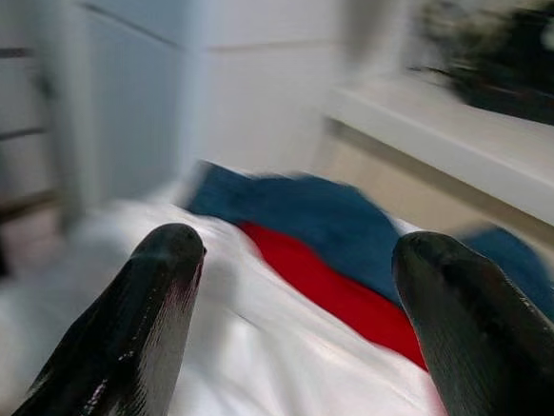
- camera-to-point at (x=302, y=29) distance: 323 millimetres
- farther target (the point at (x=351, y=346), the point at (x=330, y=48)): the point at (x=330, y=48)
- farther item, the point at (x=432, y=129) vs the point at (x=161, y=95): the point at (x=432, y=129)
- the point at (x=460, y=354) distance to camera: 71 millimetres
- lens-to-point at (x=553, y=241) distance: 381 millimetres
